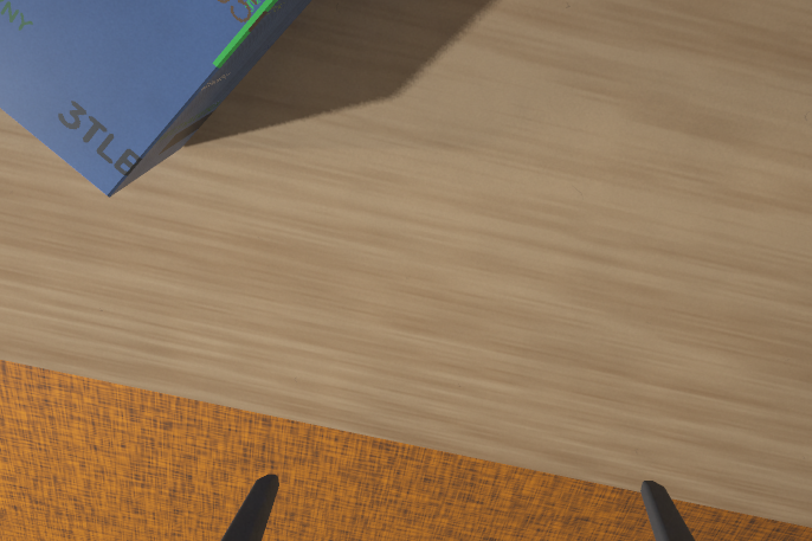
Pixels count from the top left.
Input: How far apart sideways are the gripper tips and the spot at pixel 304,38, and in what direction?
Output: 5.8 centimetres left
Input: Along the tool's pointing axis, how far past the tip is the spot at pixel 304,38?
Output: 15.3 centimetres
Input: If the gripper moves 10 centimetres in the direction it points, is it still short of the spot at pixel 765,328, or not?
Output: yes
Input: What left-right shift would put the TCP in line with the spot at pixel 765,328?
Output: 13.4 centimetres right
Input: Which direction along the image's vertical axis must the gripper shift to point at the spot at pixel 304,38?
Output: up
